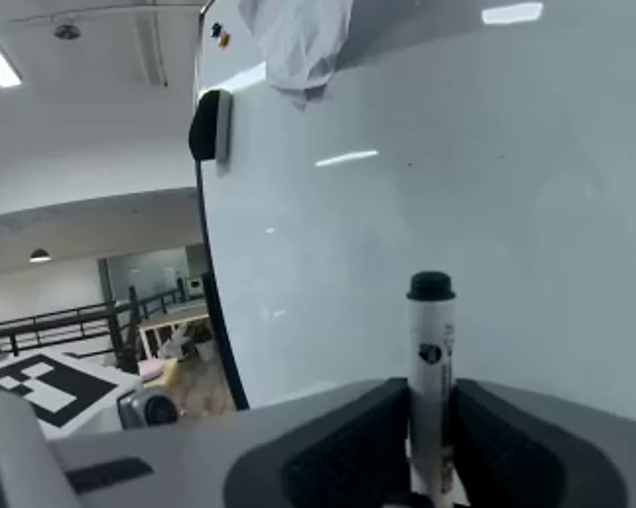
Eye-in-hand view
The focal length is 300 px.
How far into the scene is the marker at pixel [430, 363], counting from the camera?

9.8 centimetres

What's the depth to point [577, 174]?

14.0 centimetres

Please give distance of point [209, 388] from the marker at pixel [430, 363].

389.6 centimetres

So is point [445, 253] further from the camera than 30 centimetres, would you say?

no

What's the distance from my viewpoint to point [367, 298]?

29.9 centimetres

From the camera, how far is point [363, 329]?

30.9 centimetres

